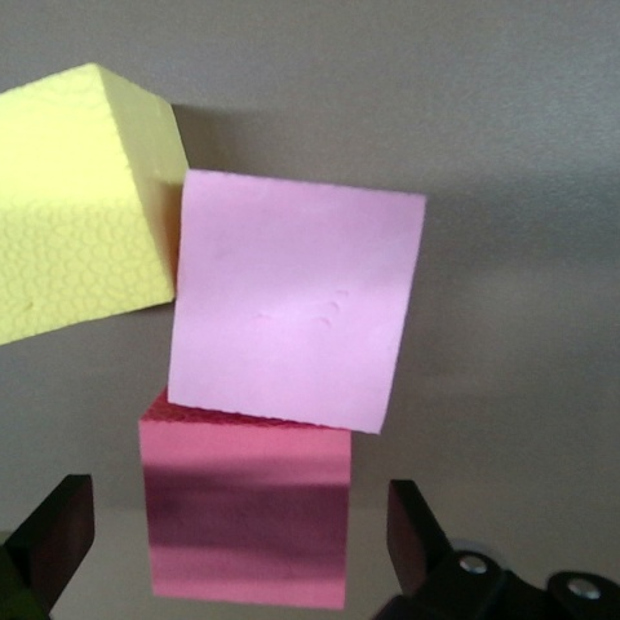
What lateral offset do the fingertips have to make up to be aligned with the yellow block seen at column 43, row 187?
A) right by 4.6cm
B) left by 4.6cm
B) left by 4.6cm
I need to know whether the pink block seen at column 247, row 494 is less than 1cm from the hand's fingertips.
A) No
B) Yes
A) No
